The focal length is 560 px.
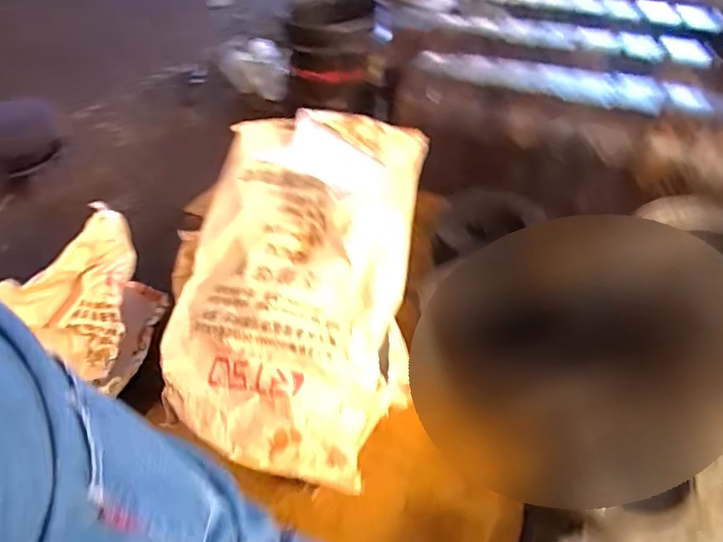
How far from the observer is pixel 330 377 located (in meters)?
0.791

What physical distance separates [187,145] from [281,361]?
901 mm

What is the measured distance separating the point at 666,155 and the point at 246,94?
1.129 metres

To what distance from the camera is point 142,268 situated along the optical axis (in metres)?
1.290

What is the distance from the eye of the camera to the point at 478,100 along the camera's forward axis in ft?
4.220

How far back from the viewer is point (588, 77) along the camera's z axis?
1246 millimetres

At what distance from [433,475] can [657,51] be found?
115.0 centimetres

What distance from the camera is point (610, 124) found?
119.0cm

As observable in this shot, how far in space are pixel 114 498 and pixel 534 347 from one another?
0.873 meters

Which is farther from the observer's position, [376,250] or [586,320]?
[586,320]

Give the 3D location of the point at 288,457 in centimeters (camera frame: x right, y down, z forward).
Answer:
(-10.4, 26.3, 79.2)

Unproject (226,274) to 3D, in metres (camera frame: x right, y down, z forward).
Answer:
(-0.216, 0.006, 0.888)

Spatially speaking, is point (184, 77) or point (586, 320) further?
point (184, 77)

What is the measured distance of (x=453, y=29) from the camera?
1490 millimetres

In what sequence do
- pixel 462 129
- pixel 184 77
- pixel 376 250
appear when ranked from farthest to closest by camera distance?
pixel 184 77, pixel 462 129, pixel 376 250

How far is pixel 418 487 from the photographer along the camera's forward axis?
35.65 inches

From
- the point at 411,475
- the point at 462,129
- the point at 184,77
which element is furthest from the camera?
the point at 184,77

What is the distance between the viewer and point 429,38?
59.73 inches

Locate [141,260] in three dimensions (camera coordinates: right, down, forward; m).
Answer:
(-0.514, -0.025, 1.289)

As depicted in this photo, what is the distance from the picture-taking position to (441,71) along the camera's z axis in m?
1.298

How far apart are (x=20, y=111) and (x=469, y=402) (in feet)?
4.229

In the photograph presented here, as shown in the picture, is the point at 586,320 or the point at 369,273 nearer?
the point at 369,273

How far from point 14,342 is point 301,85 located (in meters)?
1.441
